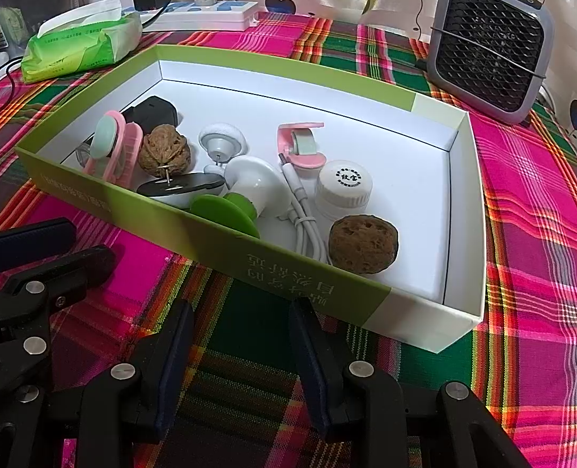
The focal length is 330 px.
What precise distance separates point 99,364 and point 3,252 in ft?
0.21

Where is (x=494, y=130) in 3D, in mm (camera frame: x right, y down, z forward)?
(197, -93, 250)

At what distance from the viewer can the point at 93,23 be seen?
0.25 meters

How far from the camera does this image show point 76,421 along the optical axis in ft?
0.18

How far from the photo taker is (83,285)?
4.18 inches

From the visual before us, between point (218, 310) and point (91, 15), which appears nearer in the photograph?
point (218, 310)

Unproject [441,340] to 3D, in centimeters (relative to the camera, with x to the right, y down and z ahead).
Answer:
(6.1, 4.1, 11.4)

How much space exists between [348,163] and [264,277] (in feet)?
0.24

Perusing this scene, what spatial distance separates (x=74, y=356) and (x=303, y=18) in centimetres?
48.2

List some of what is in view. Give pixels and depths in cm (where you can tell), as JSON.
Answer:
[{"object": "darker walnut", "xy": [363, 243], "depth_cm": 12.7}, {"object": "white cable", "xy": [303, 219]}, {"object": "white cap", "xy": [345, 185], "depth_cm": 15.2}, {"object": "green-based white knob", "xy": [239, 193], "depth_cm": 13.2}]

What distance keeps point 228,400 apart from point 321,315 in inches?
1.97

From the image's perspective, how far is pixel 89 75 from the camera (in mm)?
262

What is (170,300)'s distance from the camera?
129 millimetres

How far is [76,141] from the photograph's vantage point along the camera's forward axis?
18.0 centimetres

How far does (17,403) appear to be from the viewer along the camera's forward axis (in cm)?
4.9

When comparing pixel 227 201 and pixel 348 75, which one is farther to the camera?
pixel 348 75

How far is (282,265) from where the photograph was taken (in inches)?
4.46

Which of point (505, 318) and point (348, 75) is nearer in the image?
point (505, 318)
